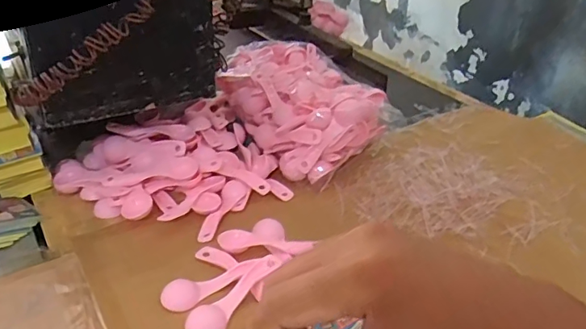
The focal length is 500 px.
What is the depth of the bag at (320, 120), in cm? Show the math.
Opposite edges: (239, 46), (340, 166)
Real size ≈ 22.8 cm
Apparent size = √((340 - 239)² + (166 - 46)²) = 157 px
Depth = focal length × real size / apparent size = 500 × 22.8 / 157 = 72.6 cm
